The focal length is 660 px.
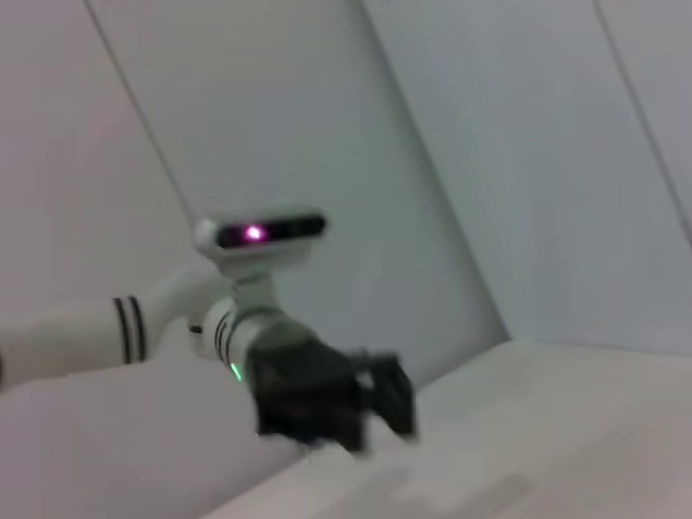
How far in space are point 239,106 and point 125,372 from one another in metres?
0.409

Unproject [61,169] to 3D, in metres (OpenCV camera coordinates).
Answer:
(-0.377, -0.120, 0.887)

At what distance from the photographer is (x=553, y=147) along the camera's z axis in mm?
801

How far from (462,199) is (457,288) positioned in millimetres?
157

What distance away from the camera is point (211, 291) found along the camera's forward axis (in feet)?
2.117

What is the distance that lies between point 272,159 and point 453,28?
0.315 m

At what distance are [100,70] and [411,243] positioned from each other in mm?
516

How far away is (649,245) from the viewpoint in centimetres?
74.2

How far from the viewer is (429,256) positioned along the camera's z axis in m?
1.062

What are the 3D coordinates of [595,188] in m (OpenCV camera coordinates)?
(0.292, -0.083, 0.772)

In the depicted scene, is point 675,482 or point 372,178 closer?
point 675,482

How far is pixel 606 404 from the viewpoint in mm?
713

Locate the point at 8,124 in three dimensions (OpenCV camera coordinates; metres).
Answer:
(-0.436, -0.174, 0.865)

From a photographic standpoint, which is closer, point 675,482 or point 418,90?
point 675,482

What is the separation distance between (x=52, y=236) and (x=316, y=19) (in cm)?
49.3

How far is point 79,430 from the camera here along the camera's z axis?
87.6 cm

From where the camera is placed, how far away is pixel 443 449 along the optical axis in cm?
74.3

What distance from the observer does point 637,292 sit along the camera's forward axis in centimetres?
78.3

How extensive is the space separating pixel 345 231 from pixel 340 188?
6.6 cm

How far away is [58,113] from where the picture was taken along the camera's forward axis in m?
0.886

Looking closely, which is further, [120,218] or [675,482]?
[120,218]
